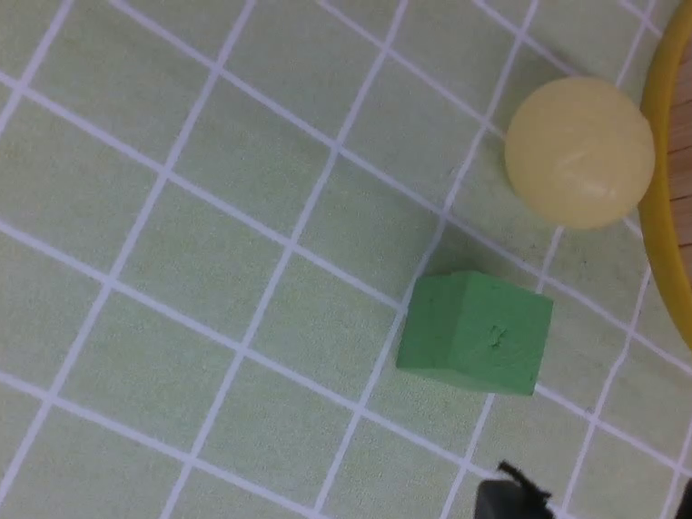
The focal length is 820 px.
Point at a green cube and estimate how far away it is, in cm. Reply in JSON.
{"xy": [478, 318], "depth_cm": 26.6}
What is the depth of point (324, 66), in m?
0.28
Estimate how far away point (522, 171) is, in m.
0.30
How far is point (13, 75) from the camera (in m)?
0.24
